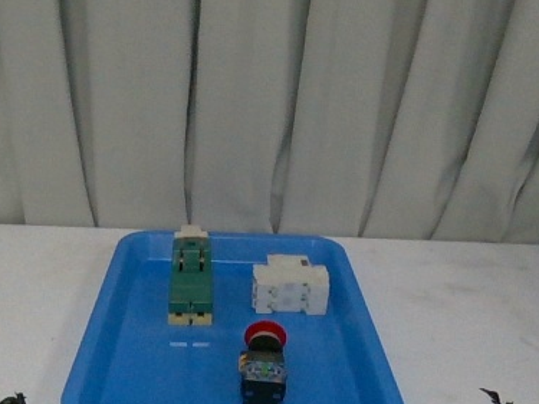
> Please estimate the fingertips' distance from the button located at (263, 363). Reply in plain English.
I estimate 375 millimeters.
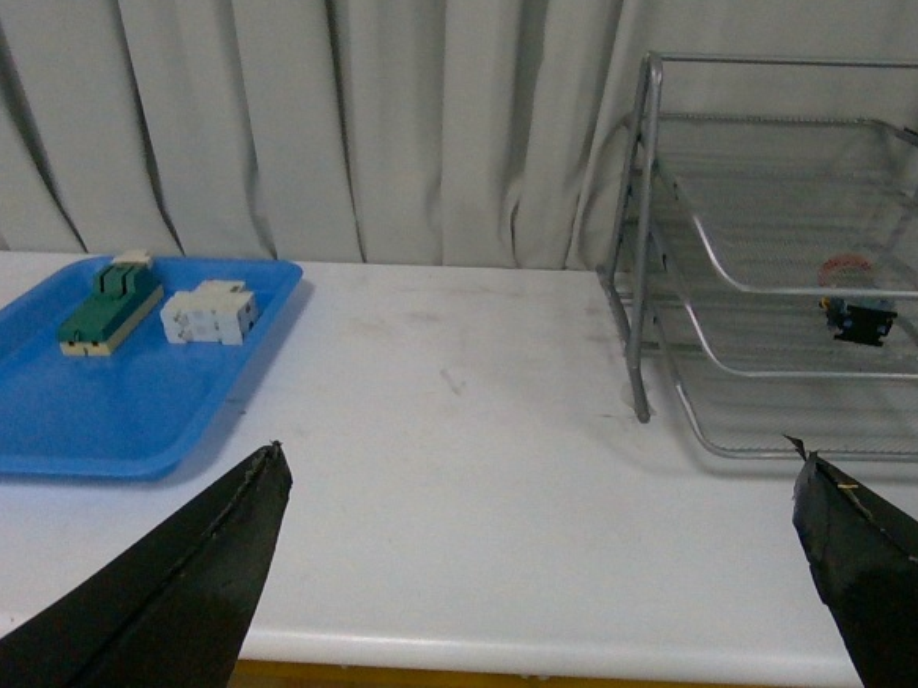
> Please estimate the fingertips' distance from the rack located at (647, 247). Reply in plain English.
I estimate 439 millimeters.
